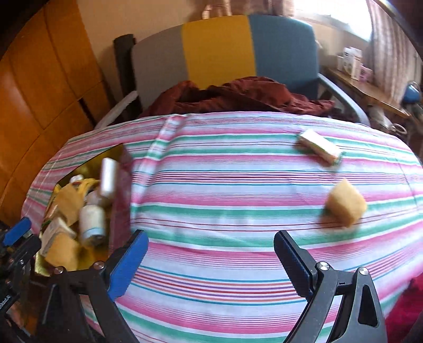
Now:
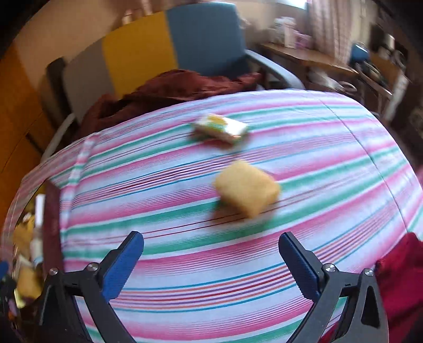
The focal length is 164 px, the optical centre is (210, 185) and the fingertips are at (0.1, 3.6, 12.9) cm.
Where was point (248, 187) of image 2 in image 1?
[353, 203]
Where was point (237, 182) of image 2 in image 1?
[347, 197]
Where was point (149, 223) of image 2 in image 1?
[265, 217]
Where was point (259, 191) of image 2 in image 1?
[359, 207]
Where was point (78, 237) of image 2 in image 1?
[163, 217]
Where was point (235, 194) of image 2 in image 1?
[346, 206]
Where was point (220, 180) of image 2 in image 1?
[336, 192]
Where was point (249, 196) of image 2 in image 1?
[354, 210]
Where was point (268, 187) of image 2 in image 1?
[363, 205]
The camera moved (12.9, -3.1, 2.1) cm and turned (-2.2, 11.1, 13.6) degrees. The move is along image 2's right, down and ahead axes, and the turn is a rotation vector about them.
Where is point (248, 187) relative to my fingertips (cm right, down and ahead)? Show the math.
Match in image 1: (353, 203)
Lens distortion: too large to triangulate
Depth ≈ 18.6 cm
Right of the camera = (x − centre x) × depth / focal length = (248 − 210) × 18.6 / 164 = 4.3 cm
Down from the camera = (y − centre y) × depth / focal length = (187 − 185) × 18.6 / 164 = 0.2 cm
Offset = (right, down, depth) − fingertips = (4.3, 0.2, 18.6) − (0.1, 3.6, 12.9) = (4.2, -3.4, 5.7) cm
Between the fingers? no
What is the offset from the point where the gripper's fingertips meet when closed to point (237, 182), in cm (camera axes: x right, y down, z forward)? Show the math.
Match in image 1: (347, 197)
Lens distortion: too large to triangulate
Depth ≈ 19.2 cm
Right of the camera = (x − centre x) × depth / focal length = (237 − 210) × 19.2 / 164 = 3.2 cm
Down from the camera = (y − centre y) × depth / focal length = (182 − 185) × 19.2 / 164 = -0.4 cm
Offset = (right, down, depth) − fingertips = (3.2, -0.4, 19.2) − (0.1, 3.6, 12.9) = (3.1, -4.0, 6.3) cm
Between the fingers? no
